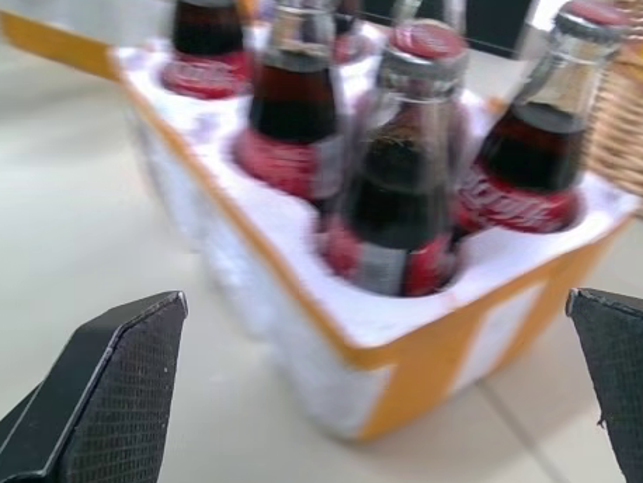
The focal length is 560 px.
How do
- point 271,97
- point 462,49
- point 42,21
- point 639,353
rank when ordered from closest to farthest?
point 639,353 → point 462,49 → point 271,97 → point 42,21

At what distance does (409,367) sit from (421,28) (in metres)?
0.13

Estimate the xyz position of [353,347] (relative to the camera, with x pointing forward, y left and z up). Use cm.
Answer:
(19.7, -1.1, -3.8)

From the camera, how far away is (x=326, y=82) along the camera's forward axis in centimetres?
24.9

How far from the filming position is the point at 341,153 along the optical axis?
0.880 feet

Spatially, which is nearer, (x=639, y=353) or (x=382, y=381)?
(x=639, y=353)

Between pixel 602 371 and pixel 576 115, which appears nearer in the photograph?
pixel 602 371

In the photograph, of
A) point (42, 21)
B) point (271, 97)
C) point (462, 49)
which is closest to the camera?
point (462, 49)

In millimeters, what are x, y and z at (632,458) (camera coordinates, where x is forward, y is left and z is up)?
(81, -46, -32)

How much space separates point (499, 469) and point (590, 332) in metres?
0.21

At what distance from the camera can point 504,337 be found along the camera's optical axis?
0.883ft

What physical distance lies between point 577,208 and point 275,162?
0.462 feet

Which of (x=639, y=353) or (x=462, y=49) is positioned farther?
(x=462, y=49)

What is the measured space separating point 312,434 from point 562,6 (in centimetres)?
21.9

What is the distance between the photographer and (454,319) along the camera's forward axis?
21.6cm

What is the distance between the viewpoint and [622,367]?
0.09 metres

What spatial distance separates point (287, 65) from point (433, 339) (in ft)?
0.43

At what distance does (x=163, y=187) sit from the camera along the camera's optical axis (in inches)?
13.88

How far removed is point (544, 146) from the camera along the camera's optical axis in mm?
238

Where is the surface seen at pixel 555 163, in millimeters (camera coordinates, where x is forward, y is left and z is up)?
(241, -99, 33)

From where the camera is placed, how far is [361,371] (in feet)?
0.68

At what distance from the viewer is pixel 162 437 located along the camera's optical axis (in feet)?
0.28

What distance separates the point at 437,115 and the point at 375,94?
0.88 inches
